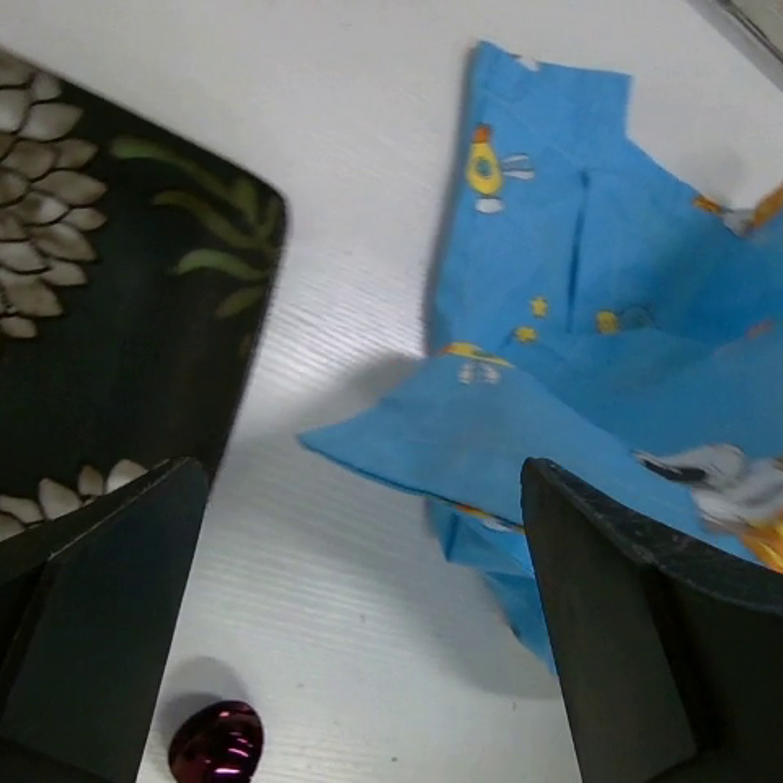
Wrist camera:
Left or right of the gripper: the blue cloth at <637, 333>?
Right
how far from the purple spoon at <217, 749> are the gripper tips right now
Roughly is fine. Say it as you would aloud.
Seventeen centimetres
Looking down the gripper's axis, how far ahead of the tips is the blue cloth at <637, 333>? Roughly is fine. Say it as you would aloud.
Sixteen centimetres
